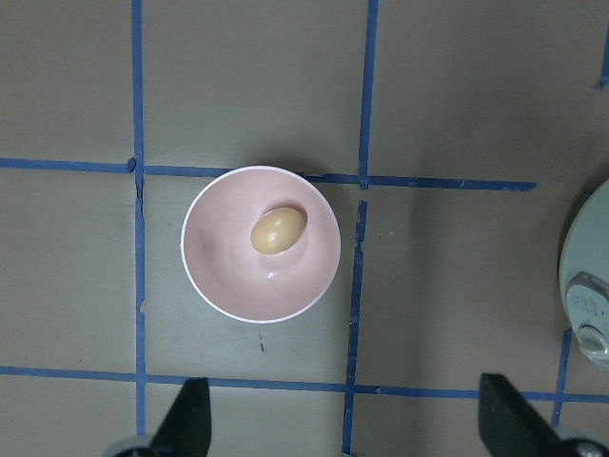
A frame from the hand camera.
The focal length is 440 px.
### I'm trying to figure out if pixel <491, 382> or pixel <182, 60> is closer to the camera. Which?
Pixel <491, 382>.

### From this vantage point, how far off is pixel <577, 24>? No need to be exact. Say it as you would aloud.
Forty-five centimetres.

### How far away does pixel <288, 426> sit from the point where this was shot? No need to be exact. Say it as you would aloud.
Fifty-two centimetres.

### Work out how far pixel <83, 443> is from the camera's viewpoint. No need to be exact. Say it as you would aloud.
Fifty-two centimetres.

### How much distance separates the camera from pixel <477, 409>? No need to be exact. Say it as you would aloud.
Fifty-one centimetres.

